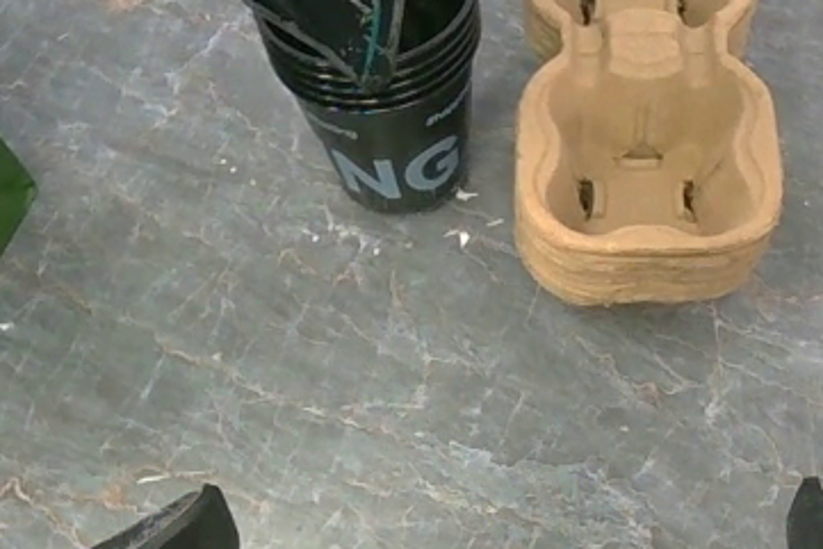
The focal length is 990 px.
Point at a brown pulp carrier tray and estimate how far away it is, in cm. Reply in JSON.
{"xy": [648, 128], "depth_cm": 43.3}
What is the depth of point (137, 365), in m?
0.455
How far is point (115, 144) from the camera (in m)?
0.503
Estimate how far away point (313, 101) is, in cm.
38.6
